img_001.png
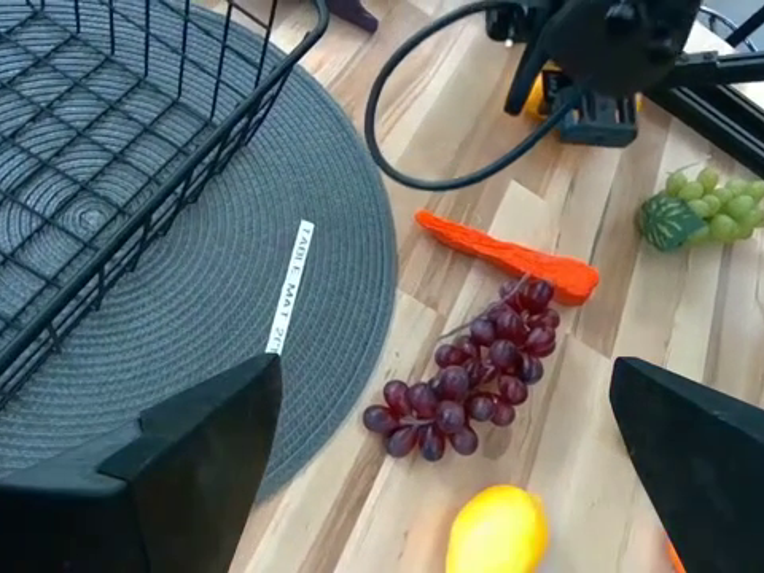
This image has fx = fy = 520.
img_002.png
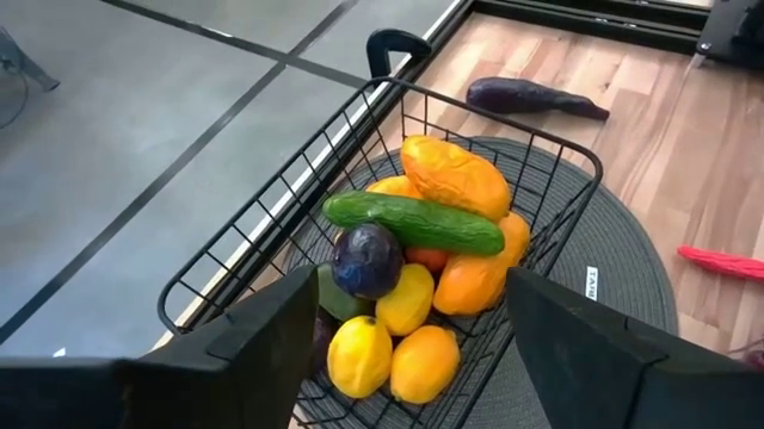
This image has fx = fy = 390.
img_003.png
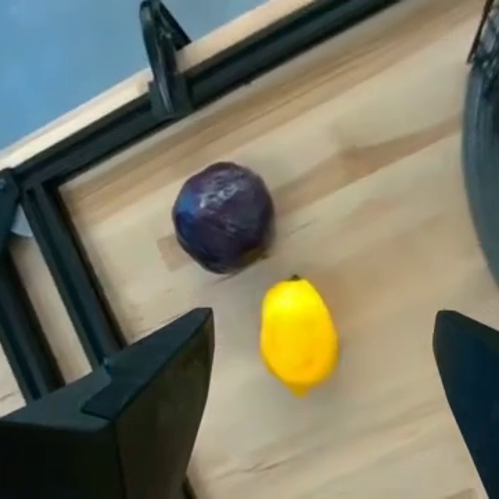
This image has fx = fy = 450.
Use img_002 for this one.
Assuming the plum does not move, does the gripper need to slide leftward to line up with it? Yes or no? yes
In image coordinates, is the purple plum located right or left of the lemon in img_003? left
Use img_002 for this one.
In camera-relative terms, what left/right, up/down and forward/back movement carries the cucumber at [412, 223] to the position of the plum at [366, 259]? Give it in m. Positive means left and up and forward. [0.038, -0.028, -0.027]
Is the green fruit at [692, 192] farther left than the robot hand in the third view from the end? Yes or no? no
